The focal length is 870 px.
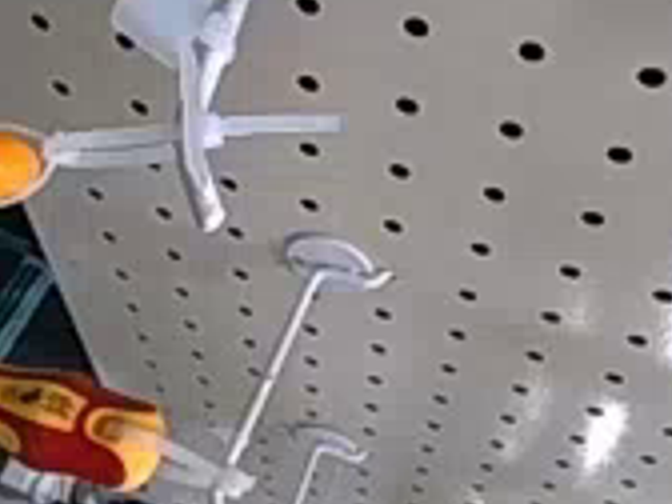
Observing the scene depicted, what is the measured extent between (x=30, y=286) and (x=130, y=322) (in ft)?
0.164

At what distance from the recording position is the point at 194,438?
0.526 meters

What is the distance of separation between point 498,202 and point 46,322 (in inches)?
14.37

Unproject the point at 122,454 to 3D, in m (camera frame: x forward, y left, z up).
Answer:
(0.267, 0.065, -0.061)

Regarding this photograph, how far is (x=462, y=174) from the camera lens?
25.6 cm

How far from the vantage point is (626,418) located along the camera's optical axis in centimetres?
34.5

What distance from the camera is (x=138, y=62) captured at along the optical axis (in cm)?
25.8

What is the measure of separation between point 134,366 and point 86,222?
132 mm

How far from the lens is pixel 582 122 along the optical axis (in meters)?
0.225

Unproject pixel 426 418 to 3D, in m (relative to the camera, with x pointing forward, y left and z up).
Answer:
(0.401, -0.040, -0.074)

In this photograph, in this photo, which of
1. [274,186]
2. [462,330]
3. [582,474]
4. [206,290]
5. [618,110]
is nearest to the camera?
[618,110]

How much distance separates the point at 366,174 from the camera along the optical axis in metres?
0.269

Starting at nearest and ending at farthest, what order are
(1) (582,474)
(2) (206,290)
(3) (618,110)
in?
1. (3) (618,110)
2. (2) (206,290)
3. (1) (582,474)

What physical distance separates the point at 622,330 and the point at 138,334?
23.1 centimetres

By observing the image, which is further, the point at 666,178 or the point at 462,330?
the point at 462,330

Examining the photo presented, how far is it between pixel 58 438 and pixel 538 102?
0.173 metres

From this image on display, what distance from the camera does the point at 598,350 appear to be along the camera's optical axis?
1.023 ft

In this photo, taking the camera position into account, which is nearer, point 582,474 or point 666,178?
point 666,178

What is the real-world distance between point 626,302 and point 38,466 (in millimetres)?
192

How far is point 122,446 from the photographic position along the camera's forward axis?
0.875 feet

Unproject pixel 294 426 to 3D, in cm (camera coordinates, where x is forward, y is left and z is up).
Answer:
(45.7, 2.2, -8.9)

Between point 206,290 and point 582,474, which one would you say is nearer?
point 206,290

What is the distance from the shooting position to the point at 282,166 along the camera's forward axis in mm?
278
